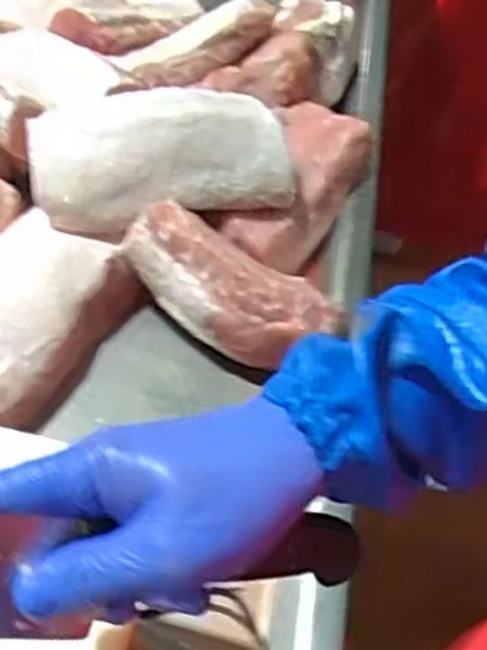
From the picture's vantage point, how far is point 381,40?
3.485ft

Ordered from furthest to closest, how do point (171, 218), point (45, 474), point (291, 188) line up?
point (291, 188) → point (171, 218) → point (45, 474)

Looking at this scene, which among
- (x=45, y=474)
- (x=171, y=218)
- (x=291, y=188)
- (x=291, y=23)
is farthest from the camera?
(x=291, y=23)

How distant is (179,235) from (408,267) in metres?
1.296

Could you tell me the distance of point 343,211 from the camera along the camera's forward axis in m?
0.769

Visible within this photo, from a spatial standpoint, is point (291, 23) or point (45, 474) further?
point (291, 23)

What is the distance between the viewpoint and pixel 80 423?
626 mm

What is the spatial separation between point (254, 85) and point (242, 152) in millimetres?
125

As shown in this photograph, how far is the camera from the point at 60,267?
25.01 inches

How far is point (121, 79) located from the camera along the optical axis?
0.738 meters

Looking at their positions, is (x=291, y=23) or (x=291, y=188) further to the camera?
(x=291, y=23)

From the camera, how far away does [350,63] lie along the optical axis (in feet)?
2.988

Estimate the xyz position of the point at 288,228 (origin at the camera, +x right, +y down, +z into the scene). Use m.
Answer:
(0.037, -0.081, 0.716)

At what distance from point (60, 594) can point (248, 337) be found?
0.355m

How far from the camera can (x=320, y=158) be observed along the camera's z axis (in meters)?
0.764

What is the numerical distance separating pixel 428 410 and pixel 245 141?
40.4cm

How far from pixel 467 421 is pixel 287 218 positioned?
0.402 m

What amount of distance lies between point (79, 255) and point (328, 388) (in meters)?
0.373

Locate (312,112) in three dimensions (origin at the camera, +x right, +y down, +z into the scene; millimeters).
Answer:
(64, -199, 807)

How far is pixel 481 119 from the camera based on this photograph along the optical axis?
167.2cm

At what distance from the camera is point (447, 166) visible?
1.733m

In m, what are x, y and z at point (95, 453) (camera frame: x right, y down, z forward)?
(-0.055, 0.048, 0.308)
